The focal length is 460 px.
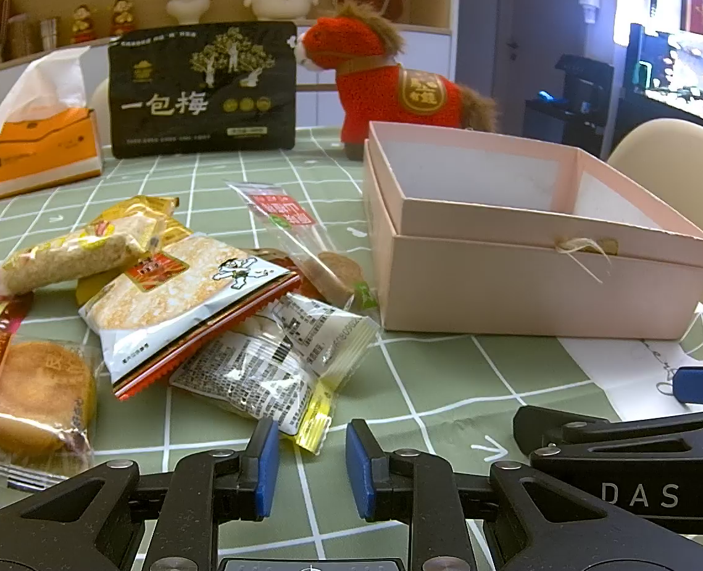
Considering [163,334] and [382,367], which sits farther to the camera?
[382,367]

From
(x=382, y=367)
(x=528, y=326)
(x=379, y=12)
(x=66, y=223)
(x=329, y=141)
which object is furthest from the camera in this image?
(x=379, y=12)

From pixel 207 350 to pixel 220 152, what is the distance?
1.337 ft

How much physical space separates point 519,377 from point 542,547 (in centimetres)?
15.3

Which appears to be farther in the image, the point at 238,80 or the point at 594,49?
the point at 594,49

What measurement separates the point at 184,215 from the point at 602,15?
233.7 centimetres

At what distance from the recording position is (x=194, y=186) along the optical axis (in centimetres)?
40.8

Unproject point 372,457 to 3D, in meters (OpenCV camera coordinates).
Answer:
(0.006, 0.042, 0.109)

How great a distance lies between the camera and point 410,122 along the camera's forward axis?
0.486 metres

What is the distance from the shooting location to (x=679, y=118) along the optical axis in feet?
5.032

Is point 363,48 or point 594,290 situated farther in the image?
point 363,48

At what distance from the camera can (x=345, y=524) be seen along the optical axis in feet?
0.445

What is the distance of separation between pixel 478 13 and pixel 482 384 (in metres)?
3.235

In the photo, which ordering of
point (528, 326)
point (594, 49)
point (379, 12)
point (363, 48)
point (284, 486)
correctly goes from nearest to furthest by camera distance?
1. point (284, 486)
2. point (528, 326)
3. point (363, 48)
4. point (379, 12)
5. point (594, 49)

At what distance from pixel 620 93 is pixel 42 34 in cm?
237.6

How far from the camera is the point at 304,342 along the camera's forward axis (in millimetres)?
194

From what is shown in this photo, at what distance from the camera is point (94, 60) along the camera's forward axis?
1040 millimetres

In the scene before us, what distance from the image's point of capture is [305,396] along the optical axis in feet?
0.578

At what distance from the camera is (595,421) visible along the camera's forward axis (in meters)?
0.131

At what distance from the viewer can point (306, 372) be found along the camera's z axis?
0.185 meters

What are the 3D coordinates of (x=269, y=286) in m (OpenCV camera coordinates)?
(-0.034, 0.000, 0.190)

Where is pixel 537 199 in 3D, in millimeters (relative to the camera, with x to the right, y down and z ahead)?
(172, -81, 397)

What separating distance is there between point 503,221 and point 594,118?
219.2cm
